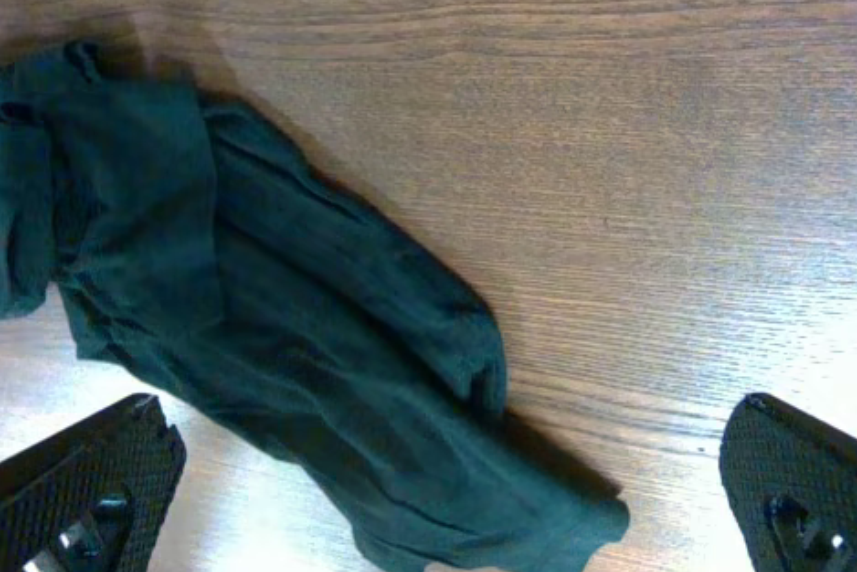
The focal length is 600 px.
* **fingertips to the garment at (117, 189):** 23.9 cm
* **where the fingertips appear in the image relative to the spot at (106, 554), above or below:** above
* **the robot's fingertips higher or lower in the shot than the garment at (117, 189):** lower
